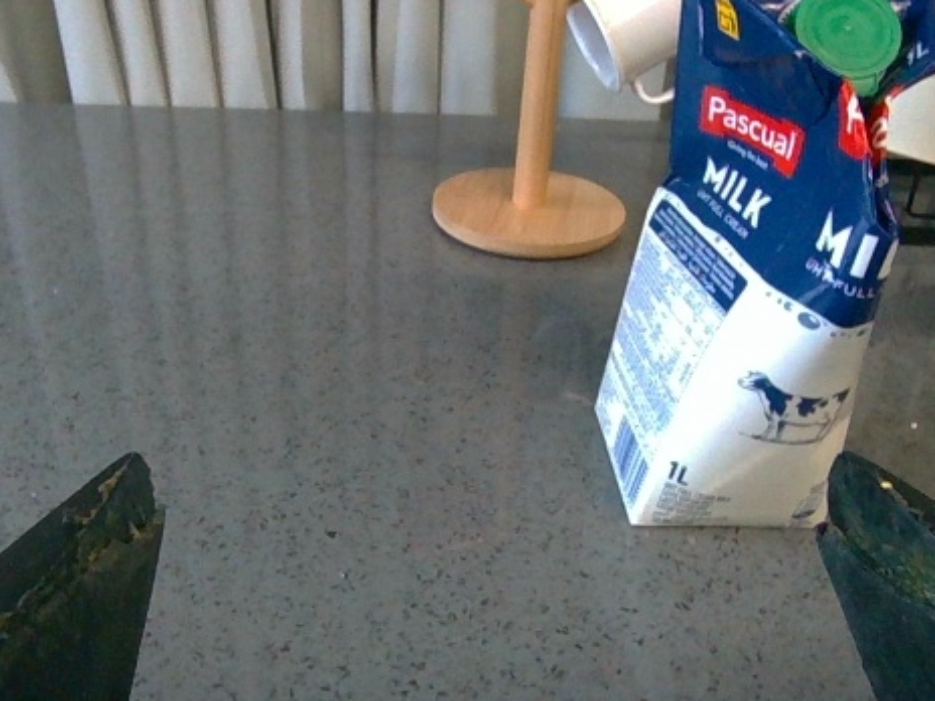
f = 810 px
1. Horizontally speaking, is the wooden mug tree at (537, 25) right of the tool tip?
yes
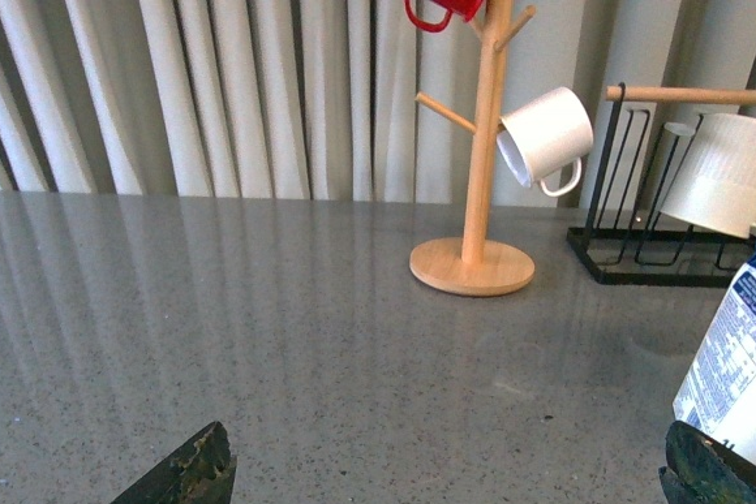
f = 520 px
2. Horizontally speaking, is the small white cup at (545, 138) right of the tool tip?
yes
